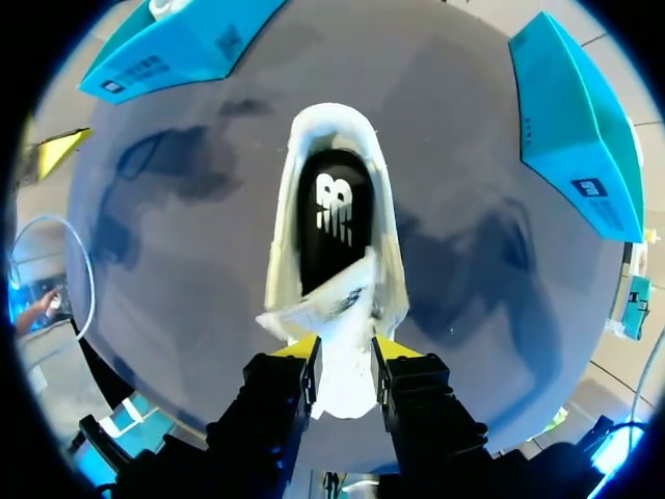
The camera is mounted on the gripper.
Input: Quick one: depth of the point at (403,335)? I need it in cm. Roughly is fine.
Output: 24 cm
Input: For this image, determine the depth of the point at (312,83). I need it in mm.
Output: 192 mm
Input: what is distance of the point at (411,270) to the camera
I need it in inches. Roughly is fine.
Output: 9 in
